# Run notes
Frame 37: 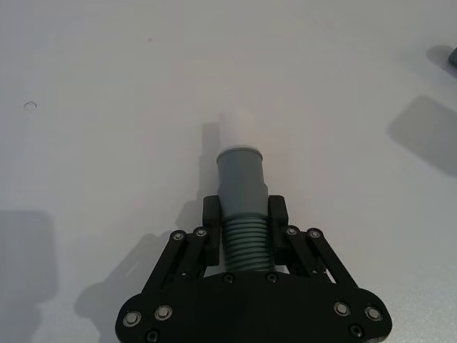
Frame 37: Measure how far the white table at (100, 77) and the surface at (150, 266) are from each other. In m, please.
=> 0.135
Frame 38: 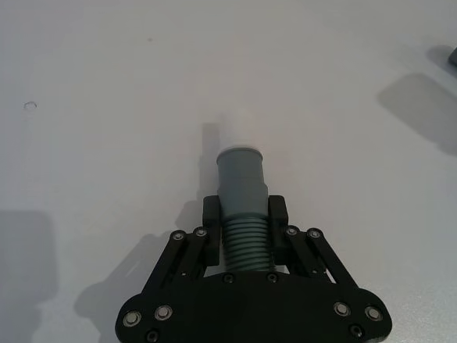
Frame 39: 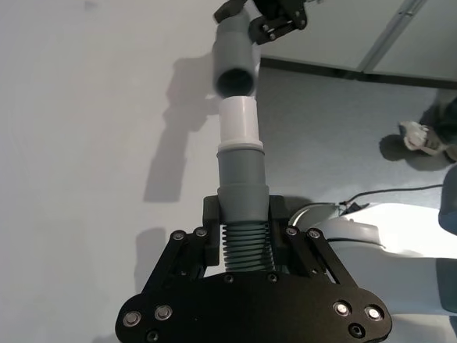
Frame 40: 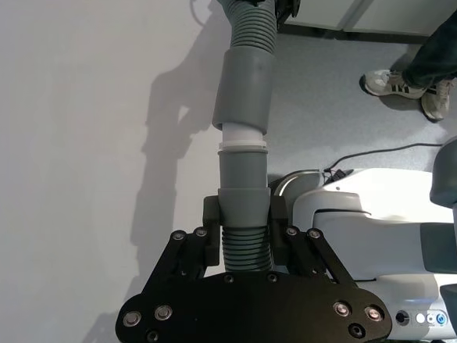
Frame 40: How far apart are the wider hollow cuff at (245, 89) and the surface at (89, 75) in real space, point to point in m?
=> 0.188
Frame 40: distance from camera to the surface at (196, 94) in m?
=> 0.311
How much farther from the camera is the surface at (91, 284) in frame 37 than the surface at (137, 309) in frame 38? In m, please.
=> 0.061
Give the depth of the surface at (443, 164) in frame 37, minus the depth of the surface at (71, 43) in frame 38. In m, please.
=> -0.035
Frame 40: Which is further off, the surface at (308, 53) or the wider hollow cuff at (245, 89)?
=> surface at (308, 53)
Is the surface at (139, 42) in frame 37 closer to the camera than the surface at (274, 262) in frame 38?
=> No
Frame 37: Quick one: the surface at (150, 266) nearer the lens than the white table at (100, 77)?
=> Yes
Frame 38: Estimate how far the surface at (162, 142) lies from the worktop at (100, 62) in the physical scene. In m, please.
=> 0.082
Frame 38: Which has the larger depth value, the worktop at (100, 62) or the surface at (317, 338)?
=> worktop at (100, 62)
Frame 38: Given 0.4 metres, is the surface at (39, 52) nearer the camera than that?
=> Yes
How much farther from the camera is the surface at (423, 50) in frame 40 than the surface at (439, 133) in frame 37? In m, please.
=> 0.903
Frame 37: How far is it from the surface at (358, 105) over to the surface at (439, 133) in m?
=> 0.060
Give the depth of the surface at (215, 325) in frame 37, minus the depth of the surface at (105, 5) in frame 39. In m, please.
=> -0.278
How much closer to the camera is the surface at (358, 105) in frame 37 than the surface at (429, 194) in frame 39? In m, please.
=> 0.968
